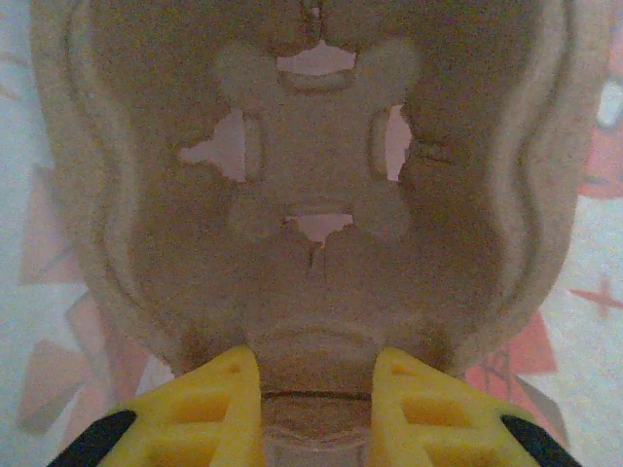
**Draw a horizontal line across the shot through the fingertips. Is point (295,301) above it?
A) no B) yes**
B)

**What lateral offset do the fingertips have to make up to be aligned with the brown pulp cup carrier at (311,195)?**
0.2 centimetres left

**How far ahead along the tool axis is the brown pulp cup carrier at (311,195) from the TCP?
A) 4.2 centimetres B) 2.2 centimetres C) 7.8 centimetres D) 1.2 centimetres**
A)

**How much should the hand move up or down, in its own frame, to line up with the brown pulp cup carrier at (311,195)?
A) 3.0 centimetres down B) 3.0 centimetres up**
B)

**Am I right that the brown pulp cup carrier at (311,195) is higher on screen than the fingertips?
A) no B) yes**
B)

